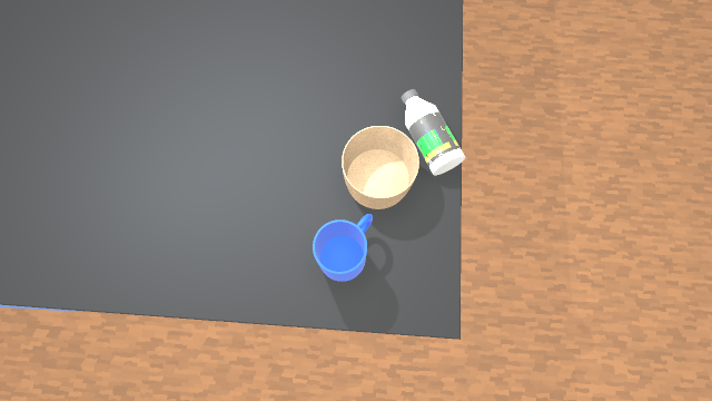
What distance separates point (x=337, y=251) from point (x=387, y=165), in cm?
17.9
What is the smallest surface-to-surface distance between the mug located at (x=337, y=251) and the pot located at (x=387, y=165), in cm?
2.2
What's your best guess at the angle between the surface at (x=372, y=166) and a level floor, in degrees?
0
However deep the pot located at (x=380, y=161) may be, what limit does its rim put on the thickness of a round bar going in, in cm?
12.1
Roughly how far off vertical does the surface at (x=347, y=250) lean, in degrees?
90
